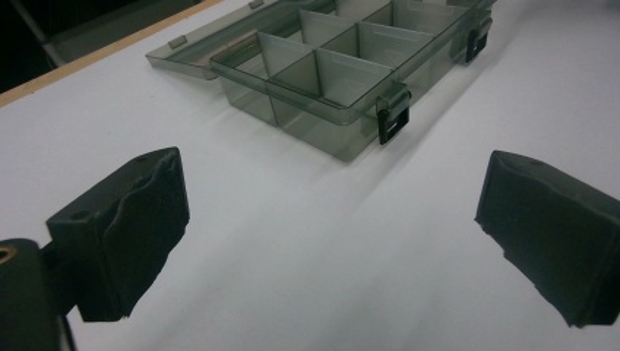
Question: Estimate the distance from the camera to the spot at (180, 76). Answer in a sentence.
Answer: Its depth is about 31.1 cm.

Question: Estimate depth: the spot at (307, 337). Tell me briefly.
Answer: Looks like 13.2 cm.

Question: Could you check if the spot at (123, 231) is closer to the camera than 16 cm? (Y/N)
Answer: Y.

